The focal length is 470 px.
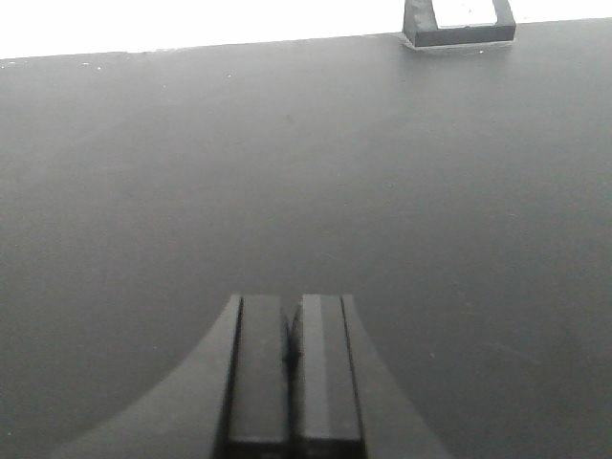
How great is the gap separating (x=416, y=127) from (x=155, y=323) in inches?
13.19

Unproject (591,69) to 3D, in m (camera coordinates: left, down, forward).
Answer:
(-0.389, -0.183, 0.622)

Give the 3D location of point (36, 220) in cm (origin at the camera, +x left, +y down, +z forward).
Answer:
(22.0, 1.0, 40.5)

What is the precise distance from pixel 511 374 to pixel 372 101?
0.388 meters

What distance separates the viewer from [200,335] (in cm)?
29.8

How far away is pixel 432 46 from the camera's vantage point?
27.99 inches

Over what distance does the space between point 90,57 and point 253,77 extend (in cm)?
31.3

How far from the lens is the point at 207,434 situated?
0.067 metres

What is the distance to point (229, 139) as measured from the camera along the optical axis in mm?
513

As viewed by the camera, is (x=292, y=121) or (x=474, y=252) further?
(x=292, y=121)

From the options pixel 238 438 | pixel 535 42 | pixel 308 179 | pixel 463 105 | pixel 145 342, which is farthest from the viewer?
pixel 535 42

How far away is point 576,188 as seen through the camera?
1.290 ft

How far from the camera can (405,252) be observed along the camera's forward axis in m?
0.339

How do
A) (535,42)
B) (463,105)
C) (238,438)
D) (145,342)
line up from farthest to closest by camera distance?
1. (535,42)
2. (463,105)
3. (145,342)
4. (238,438)

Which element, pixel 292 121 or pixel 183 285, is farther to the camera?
pixel 292 121

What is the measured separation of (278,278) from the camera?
1.059 feet

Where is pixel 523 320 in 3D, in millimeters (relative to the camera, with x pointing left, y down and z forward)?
(-134, 66, 279)

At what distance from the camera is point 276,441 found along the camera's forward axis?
7.4 centimetres

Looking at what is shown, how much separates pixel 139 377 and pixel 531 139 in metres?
0.411

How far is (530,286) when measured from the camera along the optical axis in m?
0.301

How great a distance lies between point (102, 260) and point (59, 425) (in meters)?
0.150

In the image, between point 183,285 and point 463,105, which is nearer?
point 183,285

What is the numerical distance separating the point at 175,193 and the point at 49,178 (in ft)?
0.473
